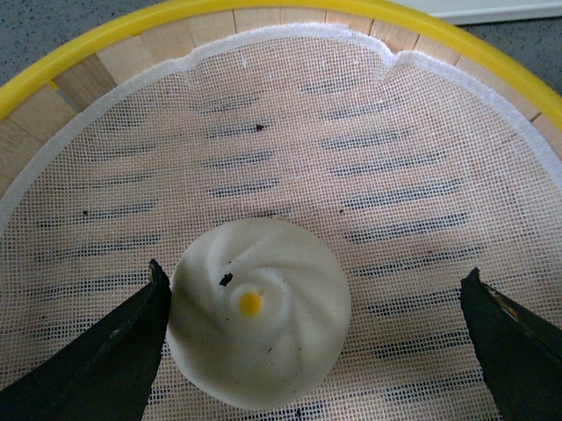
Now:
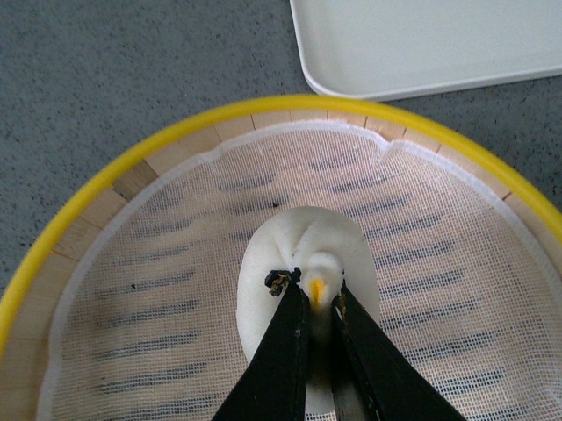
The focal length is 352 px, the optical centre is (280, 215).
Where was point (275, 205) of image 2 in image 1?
[259, 127]
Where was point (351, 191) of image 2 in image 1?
[348, 115]
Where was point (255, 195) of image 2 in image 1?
[235, 115]
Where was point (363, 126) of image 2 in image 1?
[368, 33]
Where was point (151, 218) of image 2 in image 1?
[110, 135]
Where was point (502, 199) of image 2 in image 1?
[529, 120]
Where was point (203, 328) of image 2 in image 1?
[168, 263]
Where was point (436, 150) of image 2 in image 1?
[454, 62]
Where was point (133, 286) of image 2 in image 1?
[84, 213]
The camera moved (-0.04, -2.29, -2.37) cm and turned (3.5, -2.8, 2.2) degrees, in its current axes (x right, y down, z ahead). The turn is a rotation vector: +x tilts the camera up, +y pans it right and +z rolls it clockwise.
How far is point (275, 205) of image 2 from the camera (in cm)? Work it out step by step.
Same point in image 1: (259, 127)
Lens distortion: small
Corrected for the turn = (259, 127) rotated by (-3.5, 2.8, -2.2) degrees = (273, 150)
Shift in y = 150 - 205 = -55 px
Pixels from centre = 150 - 215 = -65 px
Depth = (focal length * move down - pixels from centre * move ahead) / shift = (352 * (-2.29) - (-65) * (-2.37)) / (-55) = (-806.08 - 154.05) / (-55) = -960.13 / (-55) = 17.5 cm
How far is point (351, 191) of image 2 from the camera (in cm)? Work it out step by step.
Same point in image 1: (348, 115)
Lens distortion: small
Corrected for the turn = (348, 115) rotated by (-3.5, 2.8, -2.2) degrees = (361, 134)
Shift in y = 134 - 191 = -57 px
Pixels from centre = 134 - 215 = -81 px
Depth = (focal length * move down - pixels from centre * move ahead) / shift = (352 * (-2.29) - (-81) * (-2.37)) / (-57) = (-806.08 - 191.97) / (-57) = -998.05 / (-57) = 17.5 cm
